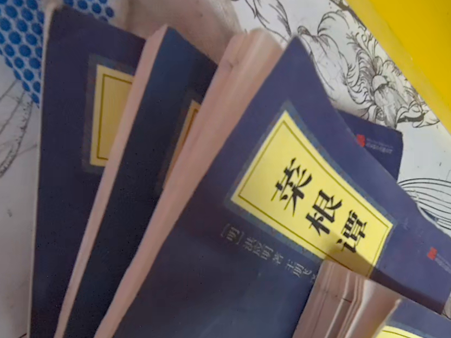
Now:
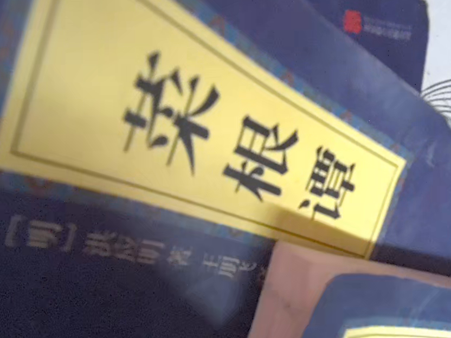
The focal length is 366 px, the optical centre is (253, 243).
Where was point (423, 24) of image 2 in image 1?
[400, 145]
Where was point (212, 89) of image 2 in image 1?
[309, 175]
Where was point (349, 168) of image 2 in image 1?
[363, 224]
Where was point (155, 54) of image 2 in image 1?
[294, 159]
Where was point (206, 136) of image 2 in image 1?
[302, 197]
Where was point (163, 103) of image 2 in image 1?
[291, 180]
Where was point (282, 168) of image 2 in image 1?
[332, 219]
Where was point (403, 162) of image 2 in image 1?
[391, 225]
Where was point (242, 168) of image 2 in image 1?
[314, 216]
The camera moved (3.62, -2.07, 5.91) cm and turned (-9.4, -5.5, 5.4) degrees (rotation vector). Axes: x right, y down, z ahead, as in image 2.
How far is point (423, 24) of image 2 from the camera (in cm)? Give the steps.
Same point in image 1: (400, 145)
Lens distortion: small, but non-square pixels can throw off triangulation
Depth ≈ 13.2 cm
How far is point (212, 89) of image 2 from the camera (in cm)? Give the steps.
Same point in image 1: (309, 175)
Lens distortion: small, but non-square pixels can throw off triangulation
Depth ≈ 6.4 cm
